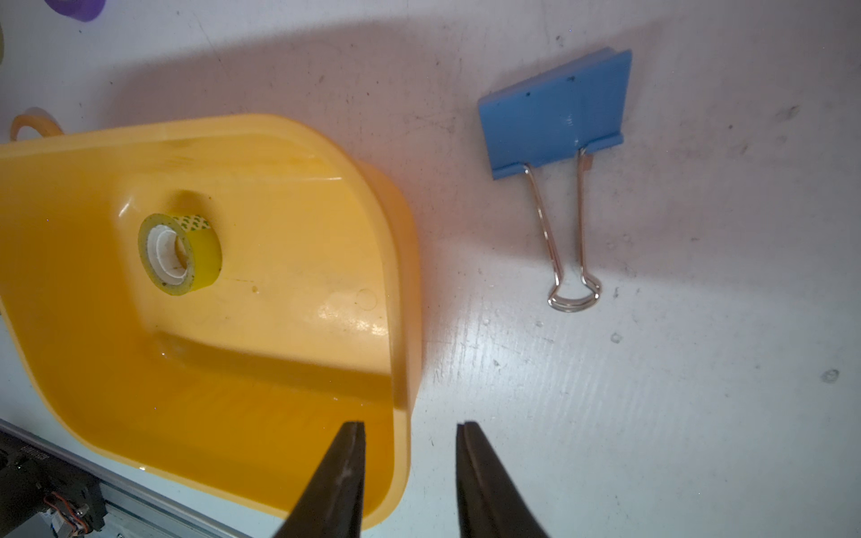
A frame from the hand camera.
[request] Any idea how wide the tape @ column 184, row 232 is? (Unit: cm) Format: JSON
[reply] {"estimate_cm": 5.3}
[request] Work out how far the tape @ column 184, row 232 is from the camera's viewpoint. (Unit: cm) Format: JSON
[reply] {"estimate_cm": 17.9}
